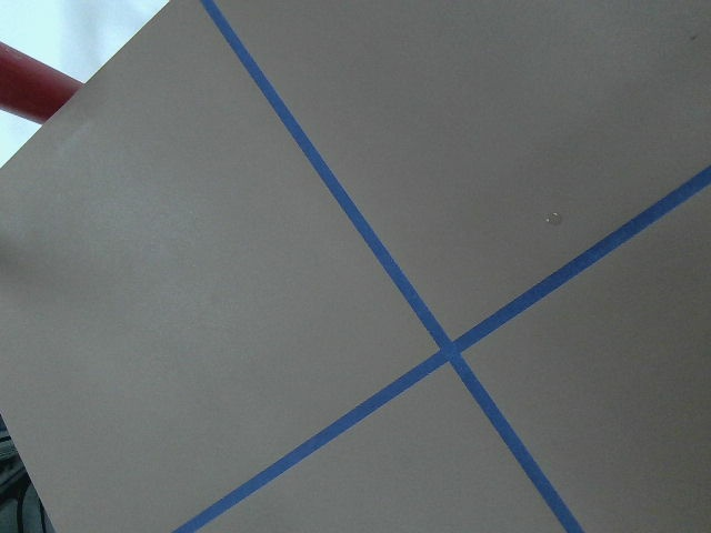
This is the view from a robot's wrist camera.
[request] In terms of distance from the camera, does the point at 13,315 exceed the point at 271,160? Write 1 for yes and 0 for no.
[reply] 1
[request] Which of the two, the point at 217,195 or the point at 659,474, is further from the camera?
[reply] the point at 217,195
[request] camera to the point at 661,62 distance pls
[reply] 0.35 m
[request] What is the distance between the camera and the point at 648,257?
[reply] 0.35 m
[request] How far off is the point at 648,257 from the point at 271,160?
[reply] 0.29 m
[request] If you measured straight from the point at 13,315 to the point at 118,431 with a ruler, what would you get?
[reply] 0.16 m
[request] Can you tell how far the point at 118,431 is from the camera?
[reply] 0.46 m
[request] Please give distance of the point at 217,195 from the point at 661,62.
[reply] 0.35 m
